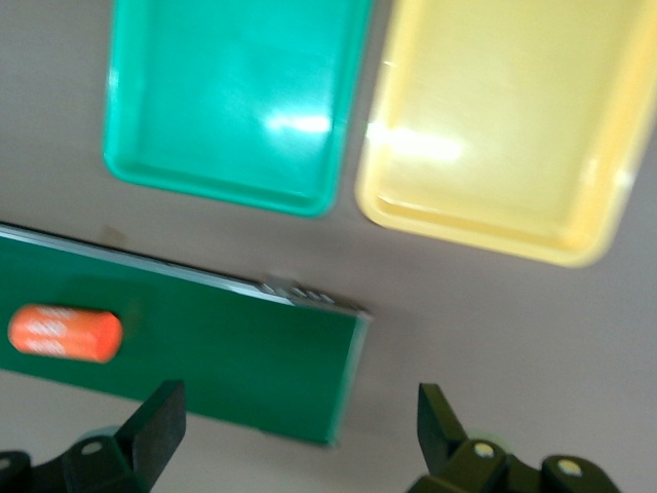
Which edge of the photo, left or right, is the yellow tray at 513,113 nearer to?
right
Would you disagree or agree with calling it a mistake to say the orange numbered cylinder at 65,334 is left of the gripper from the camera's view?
disagree
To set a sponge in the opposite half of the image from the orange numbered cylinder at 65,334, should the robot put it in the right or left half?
right
